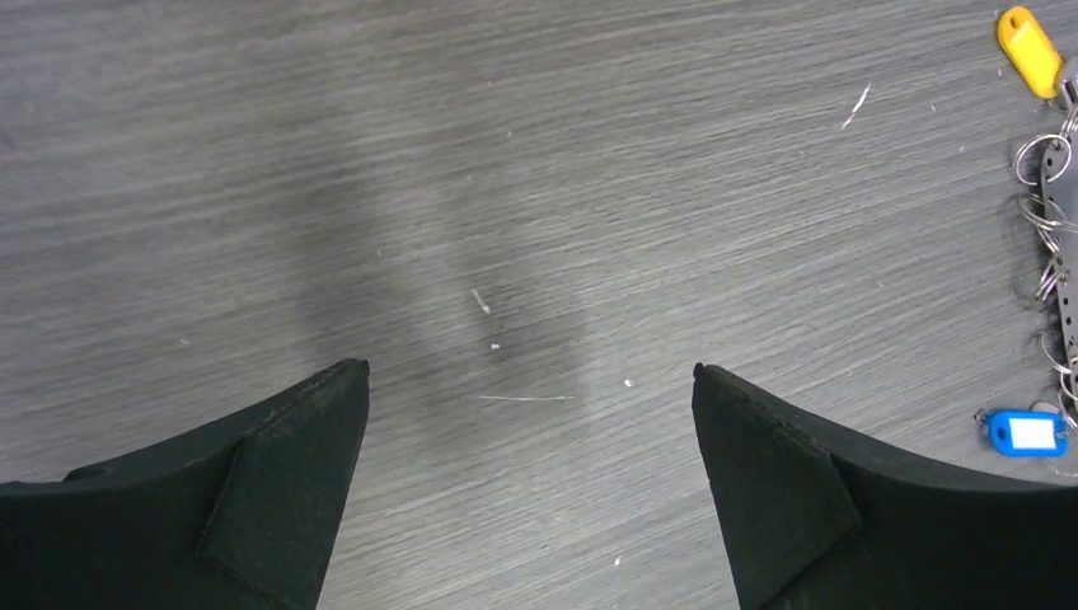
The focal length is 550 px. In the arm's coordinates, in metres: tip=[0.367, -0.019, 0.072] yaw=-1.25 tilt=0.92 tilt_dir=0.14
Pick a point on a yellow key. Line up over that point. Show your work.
Yellow key: at (1023, 41)
Where the gripper would land: (496, 359)
Error right in the picture ≈ 0.248 m
Error up in the picture ≈ 0.145 m
Picture right, in the arm's axes = (cos(yaw), sin(yaw)) = (cos(-1.25), sin(-1.25)) = (0.315, -0.949)
Picture up, in the arm's axes = (-sin(yaw), cos(yaw)) = (0.949, 0.315)
Move = error right × picture right + error up × picture up = 0.248 × (0.315, -0.949) + 0.145 × (0.949, 0.315) = (0.216, -0.190) m
Target = tip + move = (0.367, -0.019) + (0.216, -0.190) = (0.583, -0.209) m
Distance to move = √(0.216² + (-0.190)²) = 0.288 m
Already lined up (within 0.02 m)? 0.288 ≥ 0.02, so no
